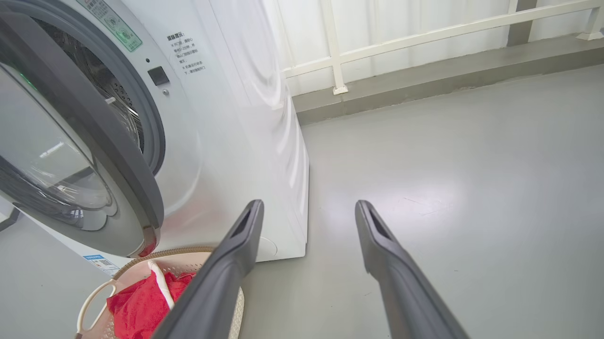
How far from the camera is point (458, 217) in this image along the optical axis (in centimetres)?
53.8

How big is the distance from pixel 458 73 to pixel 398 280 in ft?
4.202

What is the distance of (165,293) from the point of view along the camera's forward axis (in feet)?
1.442

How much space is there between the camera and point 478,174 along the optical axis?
622mm

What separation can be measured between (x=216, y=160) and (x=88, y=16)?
245 millimetres

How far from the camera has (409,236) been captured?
0.535 metres

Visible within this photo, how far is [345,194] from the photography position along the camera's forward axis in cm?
70.8

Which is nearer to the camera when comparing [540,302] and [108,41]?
[108,41]

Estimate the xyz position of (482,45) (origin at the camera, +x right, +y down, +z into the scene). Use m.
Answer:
(0.952, -0.634, 1.165)

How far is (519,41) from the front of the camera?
3.692 ft

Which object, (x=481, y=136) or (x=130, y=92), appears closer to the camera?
(x=130, y=92)

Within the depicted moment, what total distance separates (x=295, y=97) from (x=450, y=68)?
0.779 m

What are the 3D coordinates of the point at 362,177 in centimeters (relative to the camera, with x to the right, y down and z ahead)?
(20.3, 3.2, 75.3)

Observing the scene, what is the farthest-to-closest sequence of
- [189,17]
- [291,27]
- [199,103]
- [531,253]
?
[291,27] > [531,253] > [199,103] > [189,17]

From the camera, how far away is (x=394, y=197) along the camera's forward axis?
0.645m

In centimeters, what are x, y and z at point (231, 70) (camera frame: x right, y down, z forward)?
(-9.5, -13.6, 32.5)

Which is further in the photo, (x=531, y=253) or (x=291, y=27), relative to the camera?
(x=291, y=27)

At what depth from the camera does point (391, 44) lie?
1.055 meters

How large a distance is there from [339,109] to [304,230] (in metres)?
0.738

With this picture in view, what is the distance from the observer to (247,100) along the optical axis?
36.7 centimetres

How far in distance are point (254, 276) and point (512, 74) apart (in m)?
1.327

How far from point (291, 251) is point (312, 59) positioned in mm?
980

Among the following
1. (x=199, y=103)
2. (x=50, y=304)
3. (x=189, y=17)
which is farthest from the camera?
(x=50, y=304)
